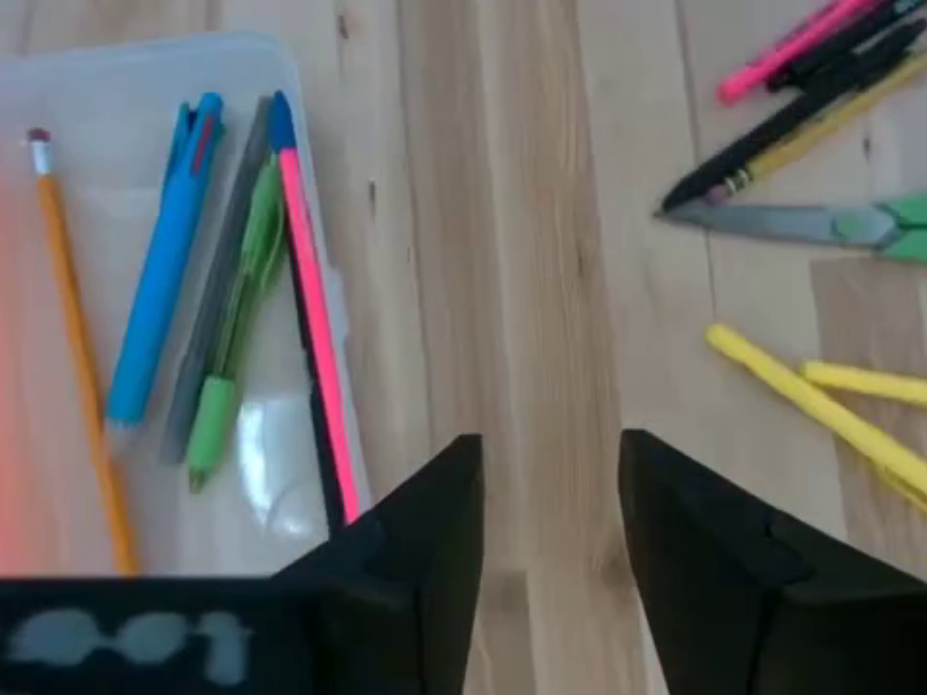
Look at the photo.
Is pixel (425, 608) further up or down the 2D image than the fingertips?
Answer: Down
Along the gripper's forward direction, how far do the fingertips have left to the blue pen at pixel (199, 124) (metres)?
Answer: Roughly 0.165 m
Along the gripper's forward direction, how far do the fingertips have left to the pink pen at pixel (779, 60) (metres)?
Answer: Roughly 0.196 m
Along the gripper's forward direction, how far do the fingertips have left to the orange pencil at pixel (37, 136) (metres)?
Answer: Roughly 0.164 m
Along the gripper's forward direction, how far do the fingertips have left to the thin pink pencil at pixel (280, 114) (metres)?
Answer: Roughly 0.163 m
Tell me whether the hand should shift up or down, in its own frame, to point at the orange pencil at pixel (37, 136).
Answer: Up
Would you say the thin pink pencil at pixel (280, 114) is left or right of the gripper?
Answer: Left
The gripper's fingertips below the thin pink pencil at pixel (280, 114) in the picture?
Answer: Yes
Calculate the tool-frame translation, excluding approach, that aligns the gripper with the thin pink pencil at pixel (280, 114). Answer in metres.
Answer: Left by 0.097 m / up by 0.060 m
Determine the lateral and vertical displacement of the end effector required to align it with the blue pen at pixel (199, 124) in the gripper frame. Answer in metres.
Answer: Left by 0.130 m / up by 0.057 m
